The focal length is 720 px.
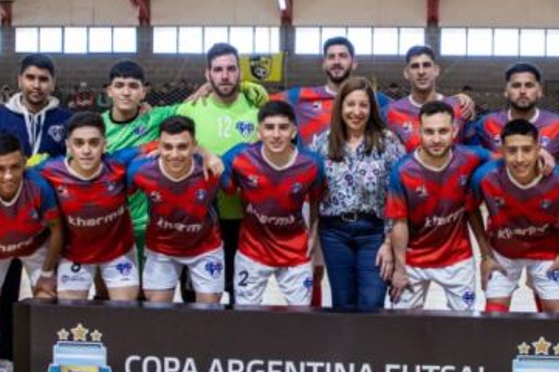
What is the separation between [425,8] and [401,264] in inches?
760

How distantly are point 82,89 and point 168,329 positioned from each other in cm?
1967

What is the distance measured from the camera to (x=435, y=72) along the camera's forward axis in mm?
4613

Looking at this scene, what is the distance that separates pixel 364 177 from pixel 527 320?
1.24m

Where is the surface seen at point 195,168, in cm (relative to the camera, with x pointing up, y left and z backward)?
(10, 48, -418)

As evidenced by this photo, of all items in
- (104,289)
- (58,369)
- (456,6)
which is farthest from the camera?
(456,6)

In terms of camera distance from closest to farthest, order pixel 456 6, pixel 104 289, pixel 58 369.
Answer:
pixel 58 369 → pixel 104 289 → pixel 456 6

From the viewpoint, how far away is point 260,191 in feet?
13.8

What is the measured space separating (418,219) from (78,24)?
21338 millimetres

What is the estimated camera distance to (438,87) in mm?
22750

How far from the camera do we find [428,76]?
4.68m

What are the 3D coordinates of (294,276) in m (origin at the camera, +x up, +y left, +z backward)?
(-0.54, -0.09, -4.33)

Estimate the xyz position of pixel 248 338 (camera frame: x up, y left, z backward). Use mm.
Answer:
(-786, 159, -3759)

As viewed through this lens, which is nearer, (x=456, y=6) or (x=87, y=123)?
(x=87, y=123)

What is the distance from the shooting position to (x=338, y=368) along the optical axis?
12.2ft

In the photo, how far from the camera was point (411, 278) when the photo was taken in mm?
4329

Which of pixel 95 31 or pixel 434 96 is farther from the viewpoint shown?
pixel 95 31

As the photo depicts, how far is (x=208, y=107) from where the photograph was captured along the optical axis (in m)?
4.90

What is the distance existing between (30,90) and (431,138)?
2.56 meters

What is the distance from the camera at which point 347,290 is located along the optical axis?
4414mm

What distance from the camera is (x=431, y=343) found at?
364 centimetres

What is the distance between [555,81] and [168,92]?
11820mm

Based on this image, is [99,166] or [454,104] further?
[454,104]
